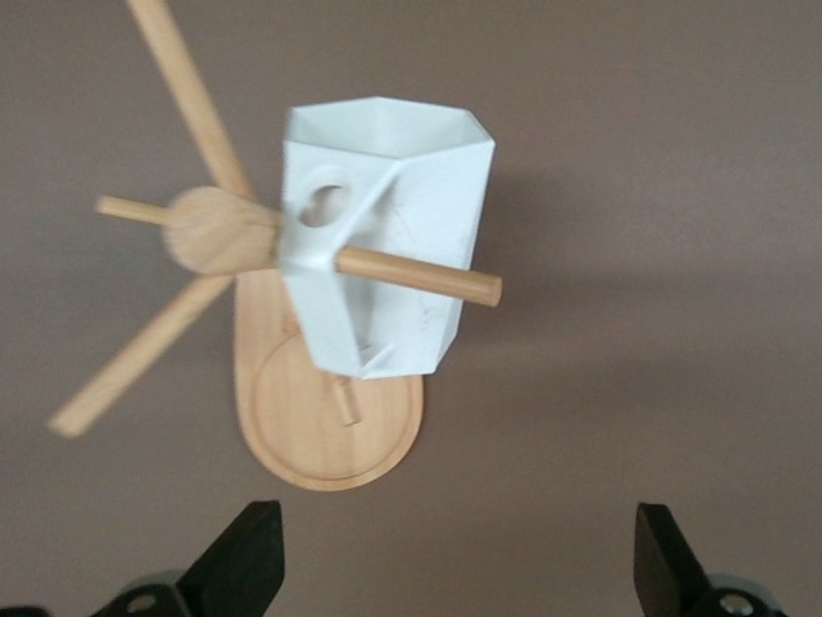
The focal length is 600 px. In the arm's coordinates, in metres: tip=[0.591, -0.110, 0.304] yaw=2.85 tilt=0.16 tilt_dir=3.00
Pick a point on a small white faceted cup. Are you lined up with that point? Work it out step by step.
Small white faceted cup: at (383, 237)
Spot straight below the gripper: (419, 368)
Offset right in the picture ≈ -0.019 m
Offset up in the picture ≈ 0.086 m
Picture right, in the arm's axes = (cos(yaw), sin(yaw)) = (cos(2.85), sin(2.85)) = (-0.958, 0.287)
Picture up, in the arm's axes = (-sin(yaw), cos(yaw)) = (-0.287, -0.958)
Move = offset right × picture right + offset up × picture up = -0.019 × (-0.958, 0.287) + 0.086 × (-0.287, -0.958) = (-0.006, -0.088) m
Target = tip + move = (0.591, -0.110) + (-0.006, -0.088) = (0.585, -0.198) m
Length of the move = √((-0.006)² + (-0.088)²) = 0.088 m
Lined up (within 0.02 m)? 0.088 ≥ 0.02, so no
